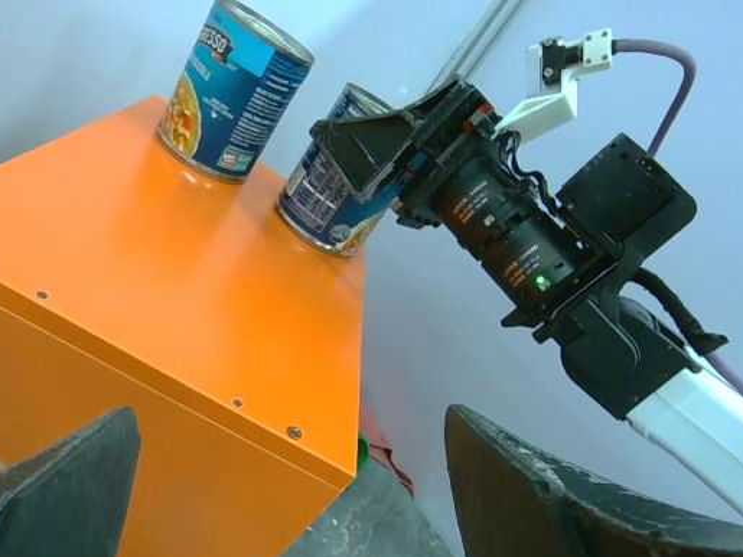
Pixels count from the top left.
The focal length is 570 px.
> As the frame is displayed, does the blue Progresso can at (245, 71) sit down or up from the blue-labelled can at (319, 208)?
up
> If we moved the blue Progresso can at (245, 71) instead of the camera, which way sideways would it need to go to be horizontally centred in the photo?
right
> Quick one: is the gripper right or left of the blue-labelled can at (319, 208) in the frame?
left
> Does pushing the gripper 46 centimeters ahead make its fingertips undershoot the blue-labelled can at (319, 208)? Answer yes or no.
No
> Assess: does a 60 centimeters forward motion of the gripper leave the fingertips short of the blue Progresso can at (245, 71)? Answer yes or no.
No
